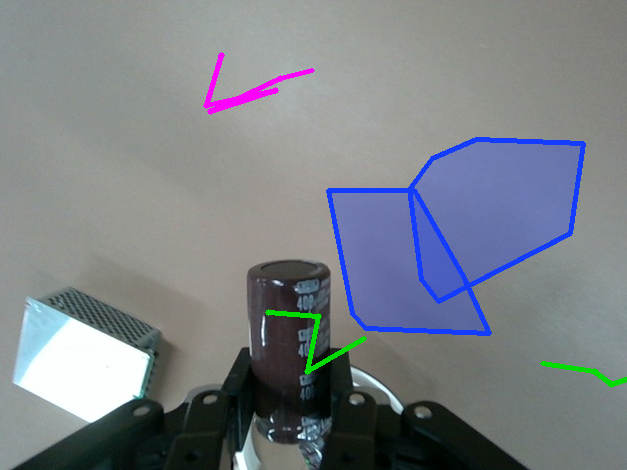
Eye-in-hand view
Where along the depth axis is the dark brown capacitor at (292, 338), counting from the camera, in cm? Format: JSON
{"answer_cm": 13.1}
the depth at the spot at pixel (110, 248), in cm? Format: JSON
{"answer_cm": 36.1}
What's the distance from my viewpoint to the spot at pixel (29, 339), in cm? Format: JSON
{"answer_cm": 35.3}
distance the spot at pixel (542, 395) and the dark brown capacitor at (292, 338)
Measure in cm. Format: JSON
{"answer_cm": 28.1}
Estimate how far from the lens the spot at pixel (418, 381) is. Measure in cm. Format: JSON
{"answer_cm": 32.8}
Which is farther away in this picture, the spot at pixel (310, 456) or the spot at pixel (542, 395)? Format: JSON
{"answer": "spot at pixel (542, 395)"}
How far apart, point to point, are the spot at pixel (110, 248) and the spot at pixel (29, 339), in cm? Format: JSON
{"answer_cm": 11.1}
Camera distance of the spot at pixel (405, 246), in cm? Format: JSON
{"answer_cm": 30.9}
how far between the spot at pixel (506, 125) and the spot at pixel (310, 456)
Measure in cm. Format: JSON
{"answer_cm": 27.2}
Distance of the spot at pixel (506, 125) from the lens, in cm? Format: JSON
{"answer_cm": 27.9}
